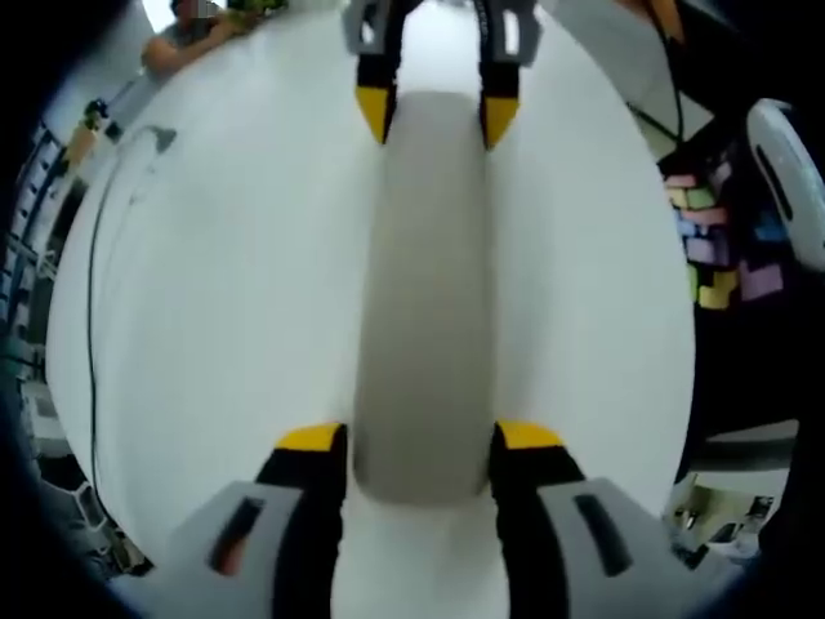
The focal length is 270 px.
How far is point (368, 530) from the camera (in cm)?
10.6
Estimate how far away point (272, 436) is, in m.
0.12
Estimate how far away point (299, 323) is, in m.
0.13
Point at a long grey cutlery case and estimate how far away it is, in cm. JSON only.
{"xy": [427, 298], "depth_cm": 10.5}
